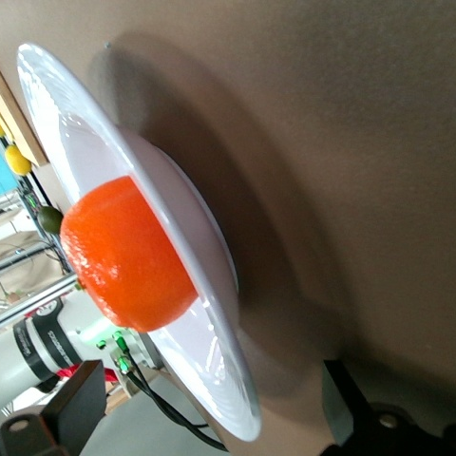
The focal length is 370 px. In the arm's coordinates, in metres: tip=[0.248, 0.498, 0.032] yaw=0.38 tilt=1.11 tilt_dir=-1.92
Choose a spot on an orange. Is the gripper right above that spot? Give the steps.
Orange: pixel (121, 254)
Spot straight below the gripper: (267, 324)
Error right in the image ≈ -0.045 m
Error up in the image ≈ 0.044 m
Image right, in the arm's axes = (cos(yaw), sin(yaw)) = (cos(0.38), sin(0.38)) = (0.929, 0.371)
Image up, in the arm's axes = (-sin(yaw), cos(yaw)) = (-0.371, 0.929)
Move = error right × image right + error up × image up = -0.045 × (0.929, 0.371) + 0.044 × (-0.371, 0.929) = (-0.058, 0.024) m
Goal = tip + move = (0.248, 0.498) + (-0.058, 0.024) = (0.190, 0.522) m
Distance to move = √((-0.058)² + 0.024²) = 0.063 m
Lined up (within 0.02 m)? 0.063 ≥ 0.02, so no
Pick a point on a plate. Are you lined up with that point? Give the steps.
Plate: pixel (89, 152)
Spot straight below the gripper: (267, 324)
Error right in the image ≈ -0.137 m
Error up in the image ≈ 0.031 m
Image right, in the arm's axes = (cos(yaw), sin(yaw)) = (cos(0.38), sin(0.38)) = (0.929, 0.371)
Image up, in the arm's axes = (-sin(yaw), cos(yaw)) = (-0.371, 0.929)
Move = error right × image right + error up × image up = -0.137 × (0.929, 0.371) + 0.031 × (-0.371, 0.929) = (-0.139, -0.022) m
Goal = tip + move = (0.248, 0.498) + (-0.139, -0.022) = (0.109, 0.476) m
Distance to move = √((-0.139)² + (-0.022)²) = 0.141 m
Lined up (within 0.02 m)? 0.141 ≥ 0.02, so no
